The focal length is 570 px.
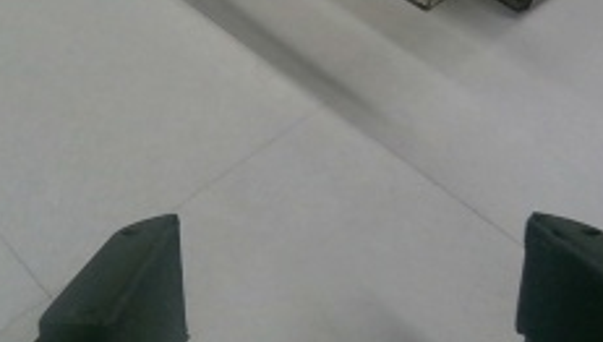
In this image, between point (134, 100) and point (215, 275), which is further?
point (134, 100)

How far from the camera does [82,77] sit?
0.172m

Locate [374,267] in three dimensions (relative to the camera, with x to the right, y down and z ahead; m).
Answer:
(0.018, 0.024, 0.138)

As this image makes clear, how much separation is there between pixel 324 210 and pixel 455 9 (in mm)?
98

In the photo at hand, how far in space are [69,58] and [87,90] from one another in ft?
0.051

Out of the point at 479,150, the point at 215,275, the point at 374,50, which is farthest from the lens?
the point at 374,50

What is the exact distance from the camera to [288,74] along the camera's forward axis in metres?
0.178

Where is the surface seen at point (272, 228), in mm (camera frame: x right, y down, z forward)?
(-7, 15, 143)

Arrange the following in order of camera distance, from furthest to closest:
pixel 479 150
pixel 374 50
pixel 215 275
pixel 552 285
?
pixel 374 50 → pixel 479 150 → pixel 215 275 → pixel 552 285

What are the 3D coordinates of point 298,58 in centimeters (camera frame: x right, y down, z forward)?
(-0.1, -3.5, 18.2)

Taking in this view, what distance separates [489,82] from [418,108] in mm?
27

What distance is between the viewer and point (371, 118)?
0.168 m

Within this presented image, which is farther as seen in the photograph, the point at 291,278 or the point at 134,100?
the point at 134,100

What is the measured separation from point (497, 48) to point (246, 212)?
0.104m

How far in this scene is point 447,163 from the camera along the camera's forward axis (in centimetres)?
15.9

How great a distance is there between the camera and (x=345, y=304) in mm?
132

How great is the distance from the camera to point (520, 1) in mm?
200

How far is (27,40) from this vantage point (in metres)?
0.181

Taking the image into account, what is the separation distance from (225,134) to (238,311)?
0.177ft

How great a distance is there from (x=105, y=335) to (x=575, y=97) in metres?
0.165

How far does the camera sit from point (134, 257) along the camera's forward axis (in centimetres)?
7.4

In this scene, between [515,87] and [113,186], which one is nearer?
[113,186]

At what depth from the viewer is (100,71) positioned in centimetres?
17.4
